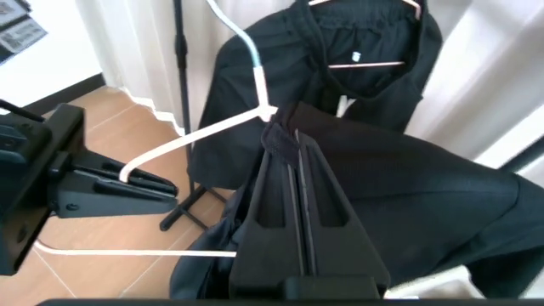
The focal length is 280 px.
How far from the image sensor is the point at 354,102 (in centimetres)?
44.9

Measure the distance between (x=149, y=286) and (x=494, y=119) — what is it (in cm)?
112.5

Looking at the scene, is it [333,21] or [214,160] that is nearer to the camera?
[333,21]

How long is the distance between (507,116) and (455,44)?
0.166m

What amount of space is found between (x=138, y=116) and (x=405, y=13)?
1.517m

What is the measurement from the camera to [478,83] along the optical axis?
508mm

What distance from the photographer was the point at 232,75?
432mm

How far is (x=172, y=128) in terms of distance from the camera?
1588 millimetres

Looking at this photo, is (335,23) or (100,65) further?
(100,65)

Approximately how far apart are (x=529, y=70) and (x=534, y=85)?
0.088 feet

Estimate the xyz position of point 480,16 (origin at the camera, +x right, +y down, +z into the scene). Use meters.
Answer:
(0.339, -0.223, 0.431)

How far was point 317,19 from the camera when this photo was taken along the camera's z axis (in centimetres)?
40.5

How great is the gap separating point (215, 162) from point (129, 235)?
671mm

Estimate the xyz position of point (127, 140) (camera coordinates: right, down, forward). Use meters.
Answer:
(-0.778, -0.077, 1.471)

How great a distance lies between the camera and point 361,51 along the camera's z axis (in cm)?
47.6

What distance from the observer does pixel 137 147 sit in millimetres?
1456

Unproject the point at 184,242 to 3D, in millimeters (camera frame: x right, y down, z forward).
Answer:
(-351, 362, 1118)

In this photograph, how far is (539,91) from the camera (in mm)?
439

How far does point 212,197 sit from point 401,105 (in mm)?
1046

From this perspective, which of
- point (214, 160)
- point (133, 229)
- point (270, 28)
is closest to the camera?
point (270, 28)

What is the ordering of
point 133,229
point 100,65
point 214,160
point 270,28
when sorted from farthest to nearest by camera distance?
point 100,65
point 133,229
point 214,160
point 270,28

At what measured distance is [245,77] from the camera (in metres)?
0.445

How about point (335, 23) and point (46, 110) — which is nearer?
point (335, 23)
